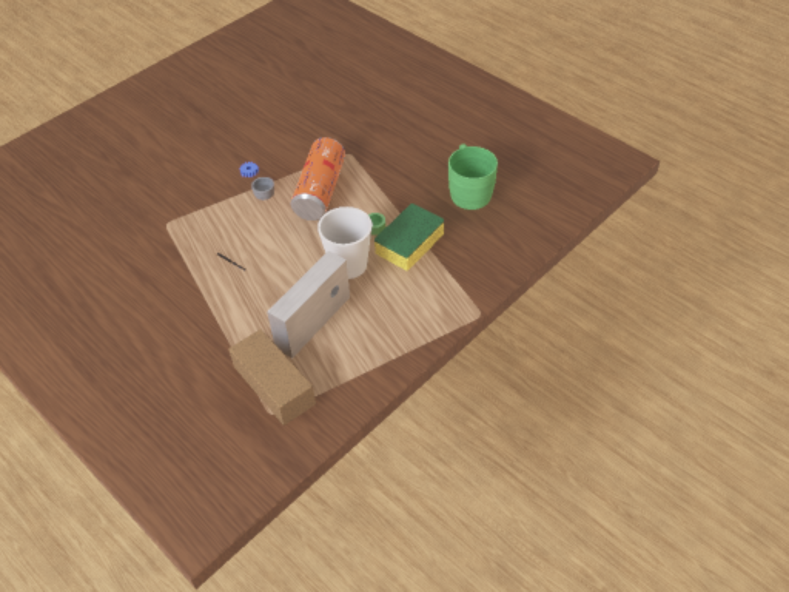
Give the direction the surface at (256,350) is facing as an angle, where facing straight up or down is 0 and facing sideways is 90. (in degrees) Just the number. 0
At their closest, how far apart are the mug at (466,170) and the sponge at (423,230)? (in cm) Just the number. 5.5
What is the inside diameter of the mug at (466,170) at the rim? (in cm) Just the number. 6.7
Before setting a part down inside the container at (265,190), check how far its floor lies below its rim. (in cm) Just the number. 1.3
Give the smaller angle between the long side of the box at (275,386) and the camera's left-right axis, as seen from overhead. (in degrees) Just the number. 51
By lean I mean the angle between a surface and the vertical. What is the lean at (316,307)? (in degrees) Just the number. 0
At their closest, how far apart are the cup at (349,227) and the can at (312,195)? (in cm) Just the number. 6.0
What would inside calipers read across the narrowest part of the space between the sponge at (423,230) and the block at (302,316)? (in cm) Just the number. 8.2
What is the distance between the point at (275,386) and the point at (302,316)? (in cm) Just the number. 9.9
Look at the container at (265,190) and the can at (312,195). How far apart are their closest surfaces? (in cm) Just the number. 4.1
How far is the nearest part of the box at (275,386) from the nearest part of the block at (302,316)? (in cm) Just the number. 0.9
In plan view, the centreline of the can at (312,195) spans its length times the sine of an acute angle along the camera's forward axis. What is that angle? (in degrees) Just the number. 79
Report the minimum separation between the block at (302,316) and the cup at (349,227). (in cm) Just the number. 1.1
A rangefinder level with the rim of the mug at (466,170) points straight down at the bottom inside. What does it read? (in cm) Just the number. 6.2
